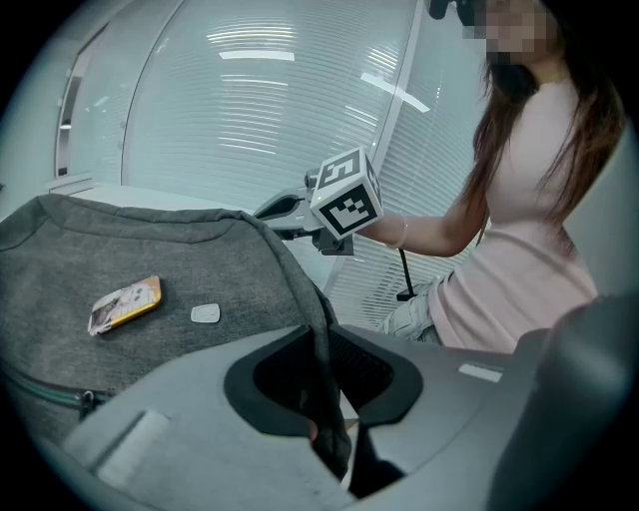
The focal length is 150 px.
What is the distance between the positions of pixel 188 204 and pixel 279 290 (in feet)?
1.625

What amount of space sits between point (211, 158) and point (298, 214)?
498 mm

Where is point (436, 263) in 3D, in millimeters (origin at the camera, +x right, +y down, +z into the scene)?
(602, 55, 655)

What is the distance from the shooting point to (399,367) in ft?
0.164

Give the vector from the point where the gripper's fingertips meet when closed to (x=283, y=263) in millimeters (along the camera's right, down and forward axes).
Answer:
(-43, -43, 31)

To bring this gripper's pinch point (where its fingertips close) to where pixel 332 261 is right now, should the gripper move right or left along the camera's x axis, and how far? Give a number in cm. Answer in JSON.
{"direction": "right", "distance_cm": 4.9}

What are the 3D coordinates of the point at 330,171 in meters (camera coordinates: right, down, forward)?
(0.014, -0.097, 0.164)

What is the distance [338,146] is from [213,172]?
1.473ft

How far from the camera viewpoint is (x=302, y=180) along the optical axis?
0.477 m

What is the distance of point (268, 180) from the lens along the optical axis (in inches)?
18.46

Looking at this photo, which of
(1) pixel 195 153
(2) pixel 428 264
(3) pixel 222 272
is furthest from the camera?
(2) pixel 428 264

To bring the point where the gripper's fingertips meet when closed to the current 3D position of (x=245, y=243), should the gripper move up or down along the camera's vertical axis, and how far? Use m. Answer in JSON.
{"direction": "up", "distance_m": 0.065}

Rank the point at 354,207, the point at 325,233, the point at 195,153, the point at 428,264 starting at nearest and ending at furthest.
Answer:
the point at 354,207 < the point at 325,233 < the point at 195,153 < the point at 428,264

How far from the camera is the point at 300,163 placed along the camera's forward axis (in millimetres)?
452

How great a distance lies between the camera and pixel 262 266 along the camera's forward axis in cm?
14.1

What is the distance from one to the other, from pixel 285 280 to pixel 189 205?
1.590 feet

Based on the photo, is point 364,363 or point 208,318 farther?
point 208,318

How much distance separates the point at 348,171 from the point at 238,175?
477 mm

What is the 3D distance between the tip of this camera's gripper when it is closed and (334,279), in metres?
0.527

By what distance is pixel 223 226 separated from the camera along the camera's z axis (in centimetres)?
17.9

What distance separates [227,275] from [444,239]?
35.4 cm

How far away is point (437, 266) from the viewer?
664mm

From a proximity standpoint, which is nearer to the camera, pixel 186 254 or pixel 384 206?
pixel 186 254

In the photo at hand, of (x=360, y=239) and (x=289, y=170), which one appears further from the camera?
(x=360, y=239)

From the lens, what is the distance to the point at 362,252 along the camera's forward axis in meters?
0.596

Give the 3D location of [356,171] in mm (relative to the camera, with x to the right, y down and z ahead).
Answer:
(37, -80, 134)

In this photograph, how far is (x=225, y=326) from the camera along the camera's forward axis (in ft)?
0.312
